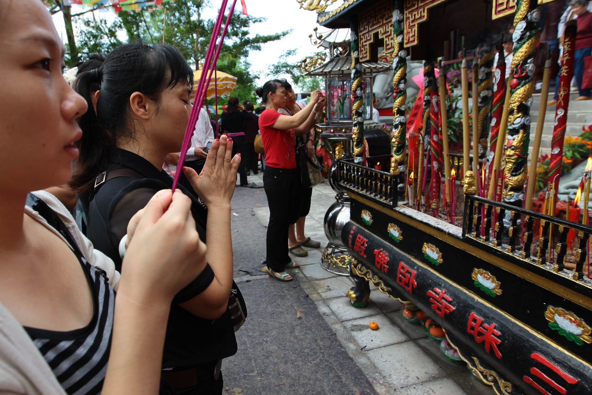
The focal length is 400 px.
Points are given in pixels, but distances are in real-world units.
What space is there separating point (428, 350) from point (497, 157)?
1.49 metres

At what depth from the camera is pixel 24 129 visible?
1.89ft

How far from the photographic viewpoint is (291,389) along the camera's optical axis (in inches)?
105

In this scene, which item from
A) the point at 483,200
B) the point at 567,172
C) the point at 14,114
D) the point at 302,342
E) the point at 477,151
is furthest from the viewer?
the point at 567,172

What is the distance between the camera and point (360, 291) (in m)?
3.67

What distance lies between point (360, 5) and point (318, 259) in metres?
2.82

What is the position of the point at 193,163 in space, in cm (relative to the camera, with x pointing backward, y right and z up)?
(-506, -135, 44)

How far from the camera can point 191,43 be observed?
1597 centimetres

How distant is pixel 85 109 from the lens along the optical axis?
2.23 feet

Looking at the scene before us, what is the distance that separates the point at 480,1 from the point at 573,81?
15.1ft

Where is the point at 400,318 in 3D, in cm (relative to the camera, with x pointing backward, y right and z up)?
(-353, 89, -104)

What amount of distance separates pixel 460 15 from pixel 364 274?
240 centimetres

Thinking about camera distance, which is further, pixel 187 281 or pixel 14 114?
pixel 187 281

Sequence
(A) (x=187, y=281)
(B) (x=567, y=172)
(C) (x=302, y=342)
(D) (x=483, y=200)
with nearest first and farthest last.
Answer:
(A) (x=187, y=281)
(D) (x=483, y=200)
(C) (x=302, y=342)
(B) (x=567, y=172)

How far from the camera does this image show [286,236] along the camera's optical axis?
4.33 metres

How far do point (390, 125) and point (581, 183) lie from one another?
7.20 metres

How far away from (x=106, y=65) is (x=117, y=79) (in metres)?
0.09

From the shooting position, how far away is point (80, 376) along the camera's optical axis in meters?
0.66

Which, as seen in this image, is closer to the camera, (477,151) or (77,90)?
(77,90)

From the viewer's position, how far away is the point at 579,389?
5.61 feet

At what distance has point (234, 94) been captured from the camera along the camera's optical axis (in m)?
22.4

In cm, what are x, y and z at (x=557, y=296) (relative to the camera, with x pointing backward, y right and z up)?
(-187, 114, -44)

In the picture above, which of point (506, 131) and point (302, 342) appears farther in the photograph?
point (302, 342)
